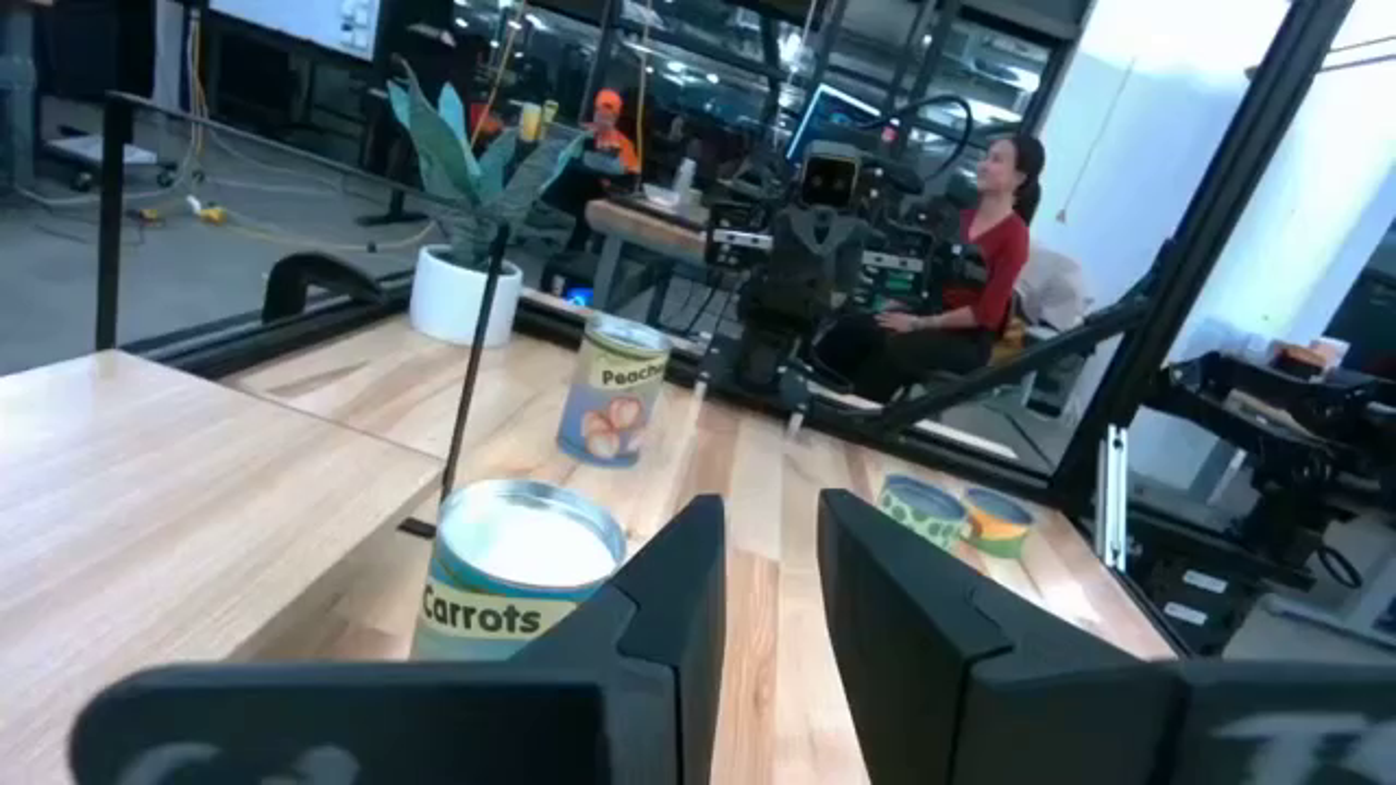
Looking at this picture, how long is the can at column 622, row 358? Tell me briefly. around 11.0 centimetres
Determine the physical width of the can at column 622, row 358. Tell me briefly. Looks like 5.9 centimetres.
